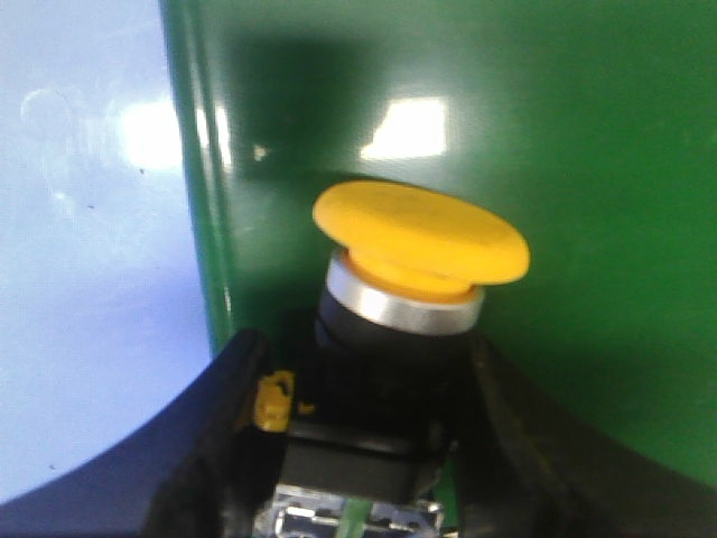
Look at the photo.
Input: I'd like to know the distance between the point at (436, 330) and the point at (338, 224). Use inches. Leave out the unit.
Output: 1.1
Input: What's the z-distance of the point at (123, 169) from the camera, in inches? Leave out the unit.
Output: 7.2
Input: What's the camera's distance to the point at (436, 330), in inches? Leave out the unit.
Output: 4.1
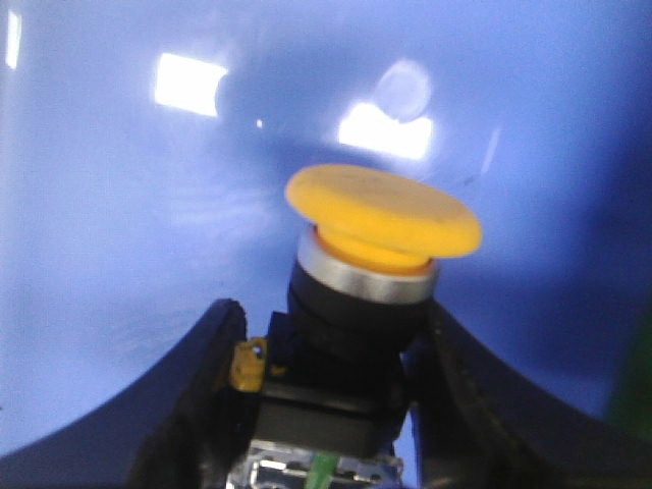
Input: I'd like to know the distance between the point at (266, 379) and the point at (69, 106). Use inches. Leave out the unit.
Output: 3.9
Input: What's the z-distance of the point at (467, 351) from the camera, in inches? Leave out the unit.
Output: 3.7
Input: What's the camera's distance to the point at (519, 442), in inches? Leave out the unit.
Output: 2.6
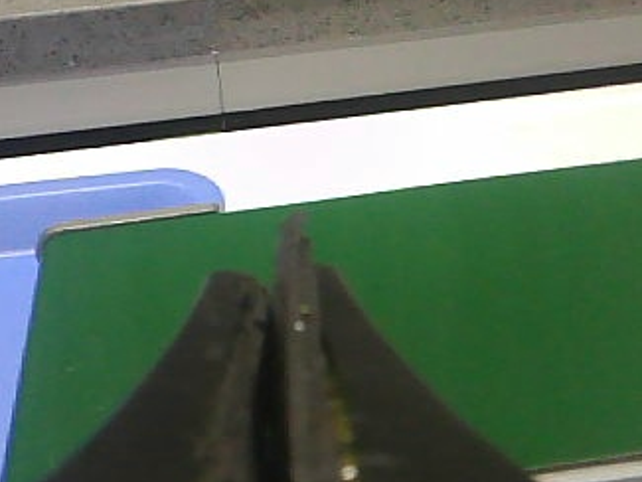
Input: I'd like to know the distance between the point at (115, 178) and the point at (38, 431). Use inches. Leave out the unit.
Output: 7.9
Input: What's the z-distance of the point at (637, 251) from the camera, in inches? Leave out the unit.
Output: 15.3
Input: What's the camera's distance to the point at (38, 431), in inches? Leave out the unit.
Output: 13.3
